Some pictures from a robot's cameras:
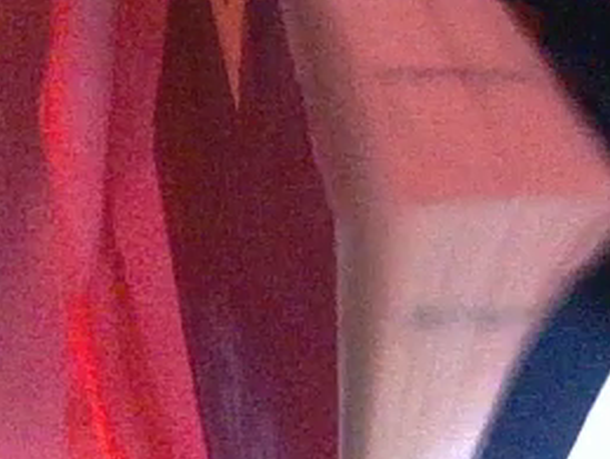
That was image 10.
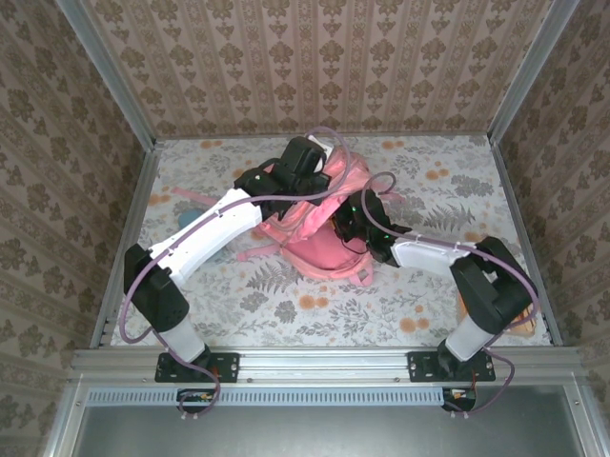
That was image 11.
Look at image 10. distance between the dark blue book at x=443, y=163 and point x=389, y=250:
0.3 in
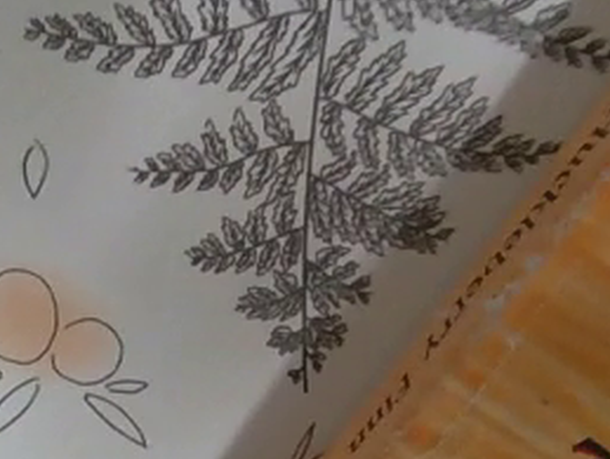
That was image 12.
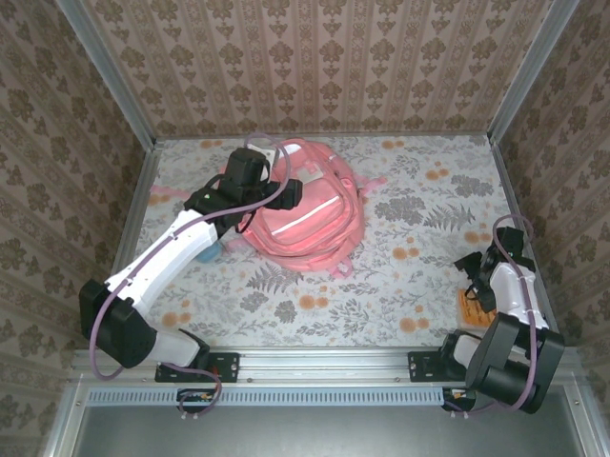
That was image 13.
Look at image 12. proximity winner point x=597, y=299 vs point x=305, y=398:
point x=597, y=299
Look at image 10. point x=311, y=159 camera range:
3.5 in
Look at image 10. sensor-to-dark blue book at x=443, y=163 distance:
3.1 in
